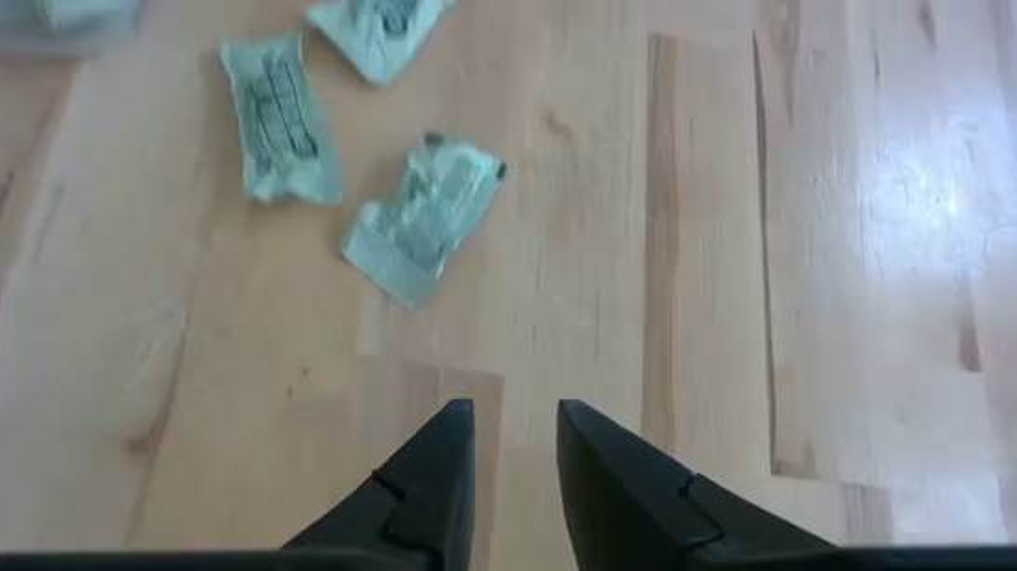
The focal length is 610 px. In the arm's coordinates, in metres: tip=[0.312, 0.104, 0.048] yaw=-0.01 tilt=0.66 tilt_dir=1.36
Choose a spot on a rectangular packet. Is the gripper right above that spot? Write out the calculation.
Rectangular packet: pixel (287, 145)
Where the gripper would land: (474, 458)
Error right in the image ≈ -0.056 m
Error up in the image ≈ 0.082 m
Image right, in the arm's axes = (cos(yaw), sin(yaw)) = (cos(-0.01), sin(-0.01)) = (1.000, -0.010)
Image up, in the arm's axes = (-sin(yaw), cos(yaw)) = (0.010, 1.000)
Move = error right × image right + error up × image up = -0.056 × (1.000, -0.010) + 0.082 × (0.010, 1.000) = (-0.055, 0.083) m
New position = tip + move = (0.312, 0.104) + (-0.055, 0.083) = (0.257, 0.187) m
Length of the move = √((-0.055)² + 0.083²) = 0.100 m
Lined up (within 0.02 m)? 0.100 ≥ 0.02, so no
